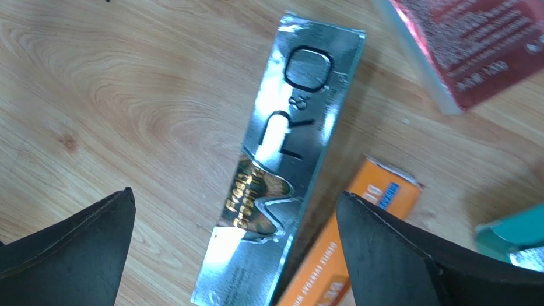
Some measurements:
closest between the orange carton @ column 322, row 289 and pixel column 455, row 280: pixel column 455, row 280
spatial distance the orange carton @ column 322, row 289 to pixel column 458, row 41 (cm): 15.1
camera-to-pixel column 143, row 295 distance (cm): 28.7
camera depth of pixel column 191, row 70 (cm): 26.6
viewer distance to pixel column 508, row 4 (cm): 19.1
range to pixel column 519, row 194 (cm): 23.4
